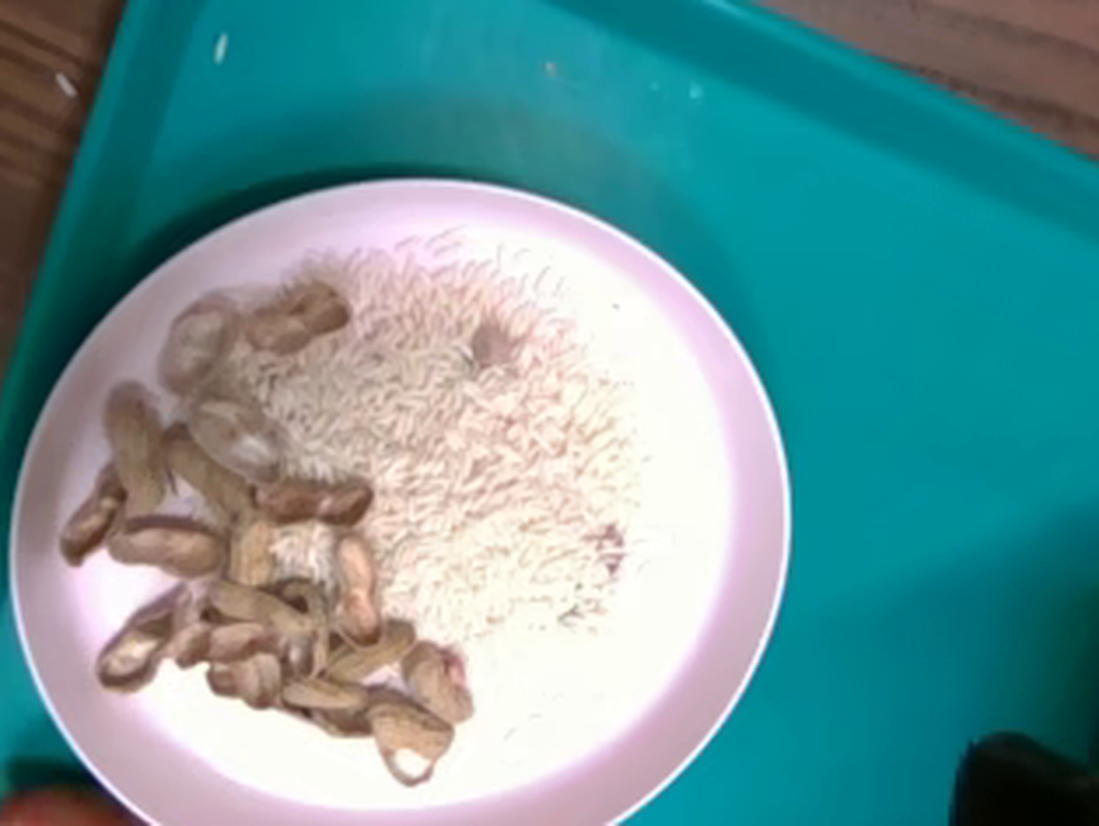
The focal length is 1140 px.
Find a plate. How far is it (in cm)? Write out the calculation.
Position in the image: (271, 796)
Endpoints: (12, 537), (789, 537)
Size in the image = 789 - 12 = 777 px
Real size ≈ 18.6 cm
Depth = focal length × real size / size in the image = 1140 × 18.6 / 777 = 27.3 cm
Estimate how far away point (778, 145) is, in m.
0.274
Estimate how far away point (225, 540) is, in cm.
27.1
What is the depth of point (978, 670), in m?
0.325
